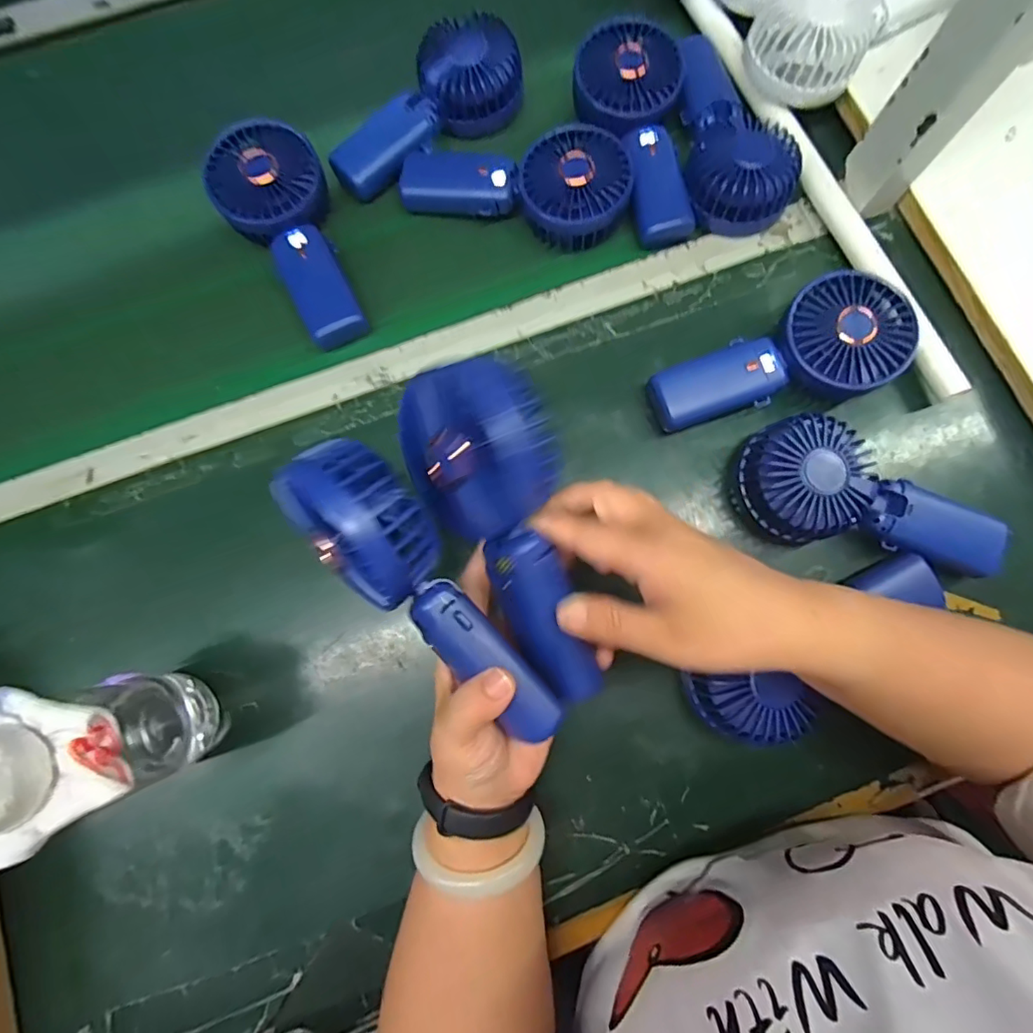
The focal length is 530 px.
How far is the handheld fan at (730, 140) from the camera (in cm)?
43.8
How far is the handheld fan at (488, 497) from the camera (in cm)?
28.2
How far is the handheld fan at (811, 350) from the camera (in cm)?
38.8
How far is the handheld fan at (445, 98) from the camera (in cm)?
44.8
